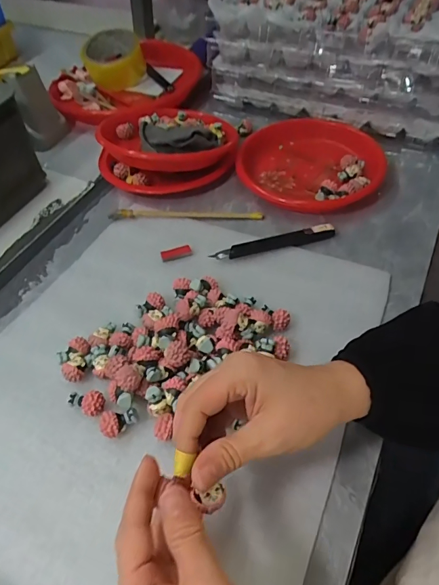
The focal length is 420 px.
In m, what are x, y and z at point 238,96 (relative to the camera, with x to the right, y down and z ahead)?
(0.028, -0.298, 0.632)

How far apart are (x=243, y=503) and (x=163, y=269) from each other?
0.786 feet

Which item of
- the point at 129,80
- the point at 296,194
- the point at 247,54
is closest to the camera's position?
the point at 296,194

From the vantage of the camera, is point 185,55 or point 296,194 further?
point 185,55

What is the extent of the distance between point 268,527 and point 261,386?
118 millimetres

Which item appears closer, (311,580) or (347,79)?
(311,580)

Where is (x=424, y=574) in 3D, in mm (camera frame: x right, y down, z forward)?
(137, 188, 277)

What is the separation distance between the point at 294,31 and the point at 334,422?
502mm

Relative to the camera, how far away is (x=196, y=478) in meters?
0.228

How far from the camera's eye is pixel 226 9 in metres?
0.555

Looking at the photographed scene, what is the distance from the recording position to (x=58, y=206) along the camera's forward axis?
52.8 centimetres

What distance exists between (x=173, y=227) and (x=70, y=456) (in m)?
0.261

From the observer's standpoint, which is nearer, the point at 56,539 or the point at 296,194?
the point at 56,539

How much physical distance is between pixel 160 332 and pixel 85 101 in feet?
1.617

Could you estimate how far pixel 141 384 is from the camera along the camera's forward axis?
33.8 cm

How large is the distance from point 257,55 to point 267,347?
44.6 centimetres

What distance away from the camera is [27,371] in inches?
14.41

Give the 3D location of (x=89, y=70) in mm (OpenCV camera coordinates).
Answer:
(-217, -371, 693)

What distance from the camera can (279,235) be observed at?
0.458 meters

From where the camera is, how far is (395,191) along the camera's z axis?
1.662 feet

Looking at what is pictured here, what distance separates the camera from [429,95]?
521 millimetres

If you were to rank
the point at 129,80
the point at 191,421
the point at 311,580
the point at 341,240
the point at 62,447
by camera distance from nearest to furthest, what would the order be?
the point at 191,421, the point at 311,580, the point at 62,447, the point at 341,240, the point at 129,80

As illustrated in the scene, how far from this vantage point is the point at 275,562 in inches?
10.93
